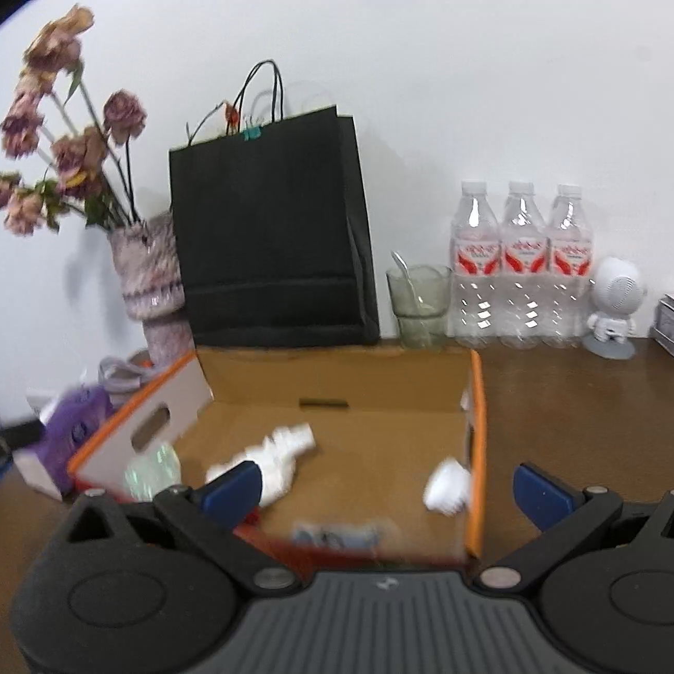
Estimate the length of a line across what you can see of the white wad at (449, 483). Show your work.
Physical size ≈ 4.4 cm
Endpoints: (442, 514), (456, 459)
Size in the image = √((456 − 442)² + (514 − 459)²) = 57 px
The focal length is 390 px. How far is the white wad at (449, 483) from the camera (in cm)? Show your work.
Depth = focal length × physical size ÷ size in the image = 390 × 4.4 ÷ 57 = 30.1 cm
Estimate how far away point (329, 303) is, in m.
0.453
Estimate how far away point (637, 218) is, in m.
0.438
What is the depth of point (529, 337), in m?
0.513
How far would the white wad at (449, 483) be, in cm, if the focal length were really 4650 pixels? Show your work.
Depth = focal length × physical size ÷ size in the image = 4650 × 4.4 ÷ 57 = 358.9 cm
